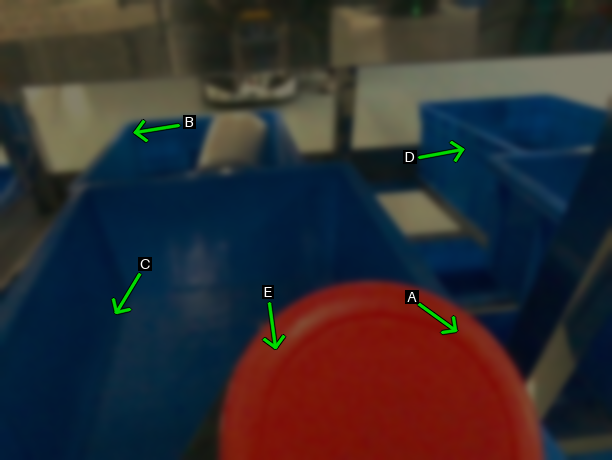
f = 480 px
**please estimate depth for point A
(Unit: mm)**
63 mm

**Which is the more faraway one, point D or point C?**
Point D

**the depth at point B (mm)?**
1010 mm

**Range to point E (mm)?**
63 mm

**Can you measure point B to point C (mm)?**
520 mm

